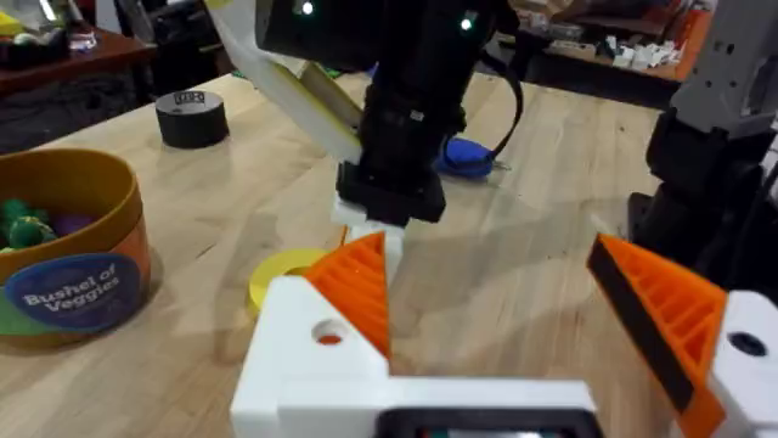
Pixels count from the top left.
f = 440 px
* **the black tape roll physical width (cm):** 8.1
* **the black tape roll distance to camera (cm):** 57.4
